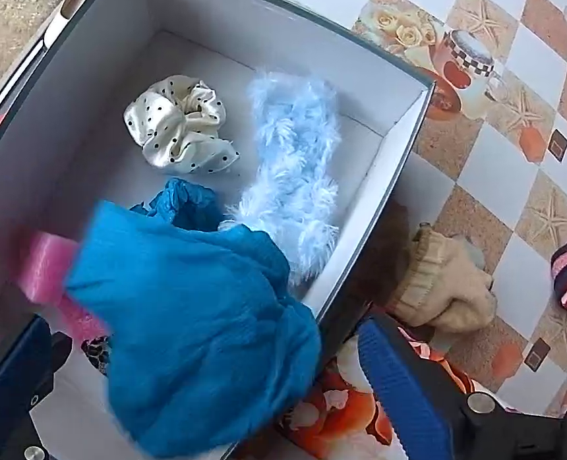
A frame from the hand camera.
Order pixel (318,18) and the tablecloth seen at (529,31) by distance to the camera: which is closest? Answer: pixel (318,18)
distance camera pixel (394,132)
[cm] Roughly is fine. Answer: 26cm
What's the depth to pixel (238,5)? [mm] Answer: 218mm
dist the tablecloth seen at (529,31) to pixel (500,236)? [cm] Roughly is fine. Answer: 20cm
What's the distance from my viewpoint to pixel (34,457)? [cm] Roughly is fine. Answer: 10cm
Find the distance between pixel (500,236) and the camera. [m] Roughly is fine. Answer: 0.29m
